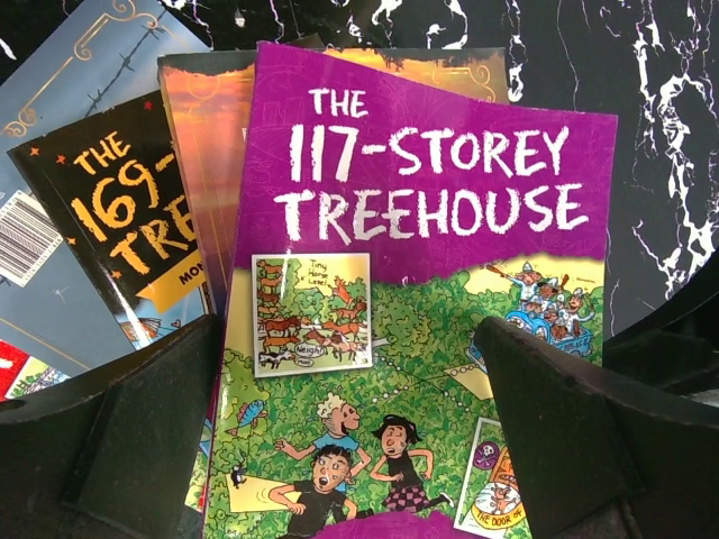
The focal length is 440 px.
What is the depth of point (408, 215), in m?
0.146
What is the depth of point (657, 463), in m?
0.065
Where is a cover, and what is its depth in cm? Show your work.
Position in the image: (473, 201)
Endpoints: (231, 290), (600, 332)
Apparent span = √((600 - 231)² + (332 - 290)²) = 371 px
Physical span ≈ 12.9 cm
Distance = focal length × physical span / apparent span = 440 × 12.9 / 371 = 15.3 cm
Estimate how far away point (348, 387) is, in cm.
14.2
